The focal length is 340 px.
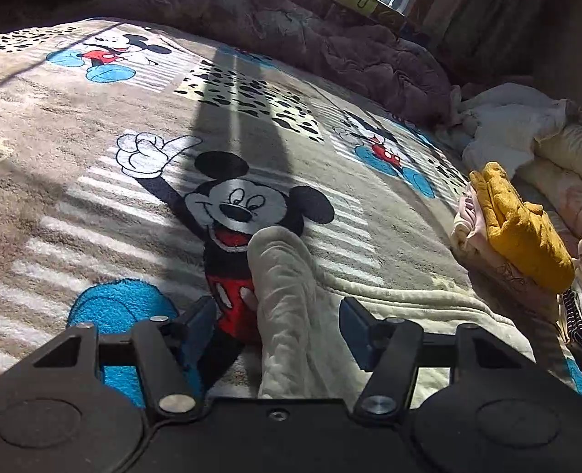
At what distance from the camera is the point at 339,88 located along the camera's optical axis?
110.1 cm

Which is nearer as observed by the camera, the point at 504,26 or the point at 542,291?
the point at 542,291

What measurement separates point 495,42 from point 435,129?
2.541 ft

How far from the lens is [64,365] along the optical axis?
2.80 inches

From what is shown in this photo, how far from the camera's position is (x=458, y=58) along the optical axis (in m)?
1.43

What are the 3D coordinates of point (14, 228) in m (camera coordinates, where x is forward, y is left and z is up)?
(0.182, 0.194, 0.004)

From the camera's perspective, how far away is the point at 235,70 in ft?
2.40

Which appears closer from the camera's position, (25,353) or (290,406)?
(290,406)

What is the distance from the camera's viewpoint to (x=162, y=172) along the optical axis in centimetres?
31.7

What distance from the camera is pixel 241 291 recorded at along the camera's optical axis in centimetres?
24.2

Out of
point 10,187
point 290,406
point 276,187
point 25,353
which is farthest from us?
point 276,187

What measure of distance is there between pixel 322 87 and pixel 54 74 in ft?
2.52

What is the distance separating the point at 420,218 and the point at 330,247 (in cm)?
22.7

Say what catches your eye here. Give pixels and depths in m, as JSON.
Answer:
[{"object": "rumpled quilt", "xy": [277, 23], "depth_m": 1.089}]

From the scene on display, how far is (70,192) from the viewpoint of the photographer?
0.769 ft

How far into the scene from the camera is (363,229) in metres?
0.38

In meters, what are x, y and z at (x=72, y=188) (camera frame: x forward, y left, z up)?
(0.239, 0.180, 0.038)

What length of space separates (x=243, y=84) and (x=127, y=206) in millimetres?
509
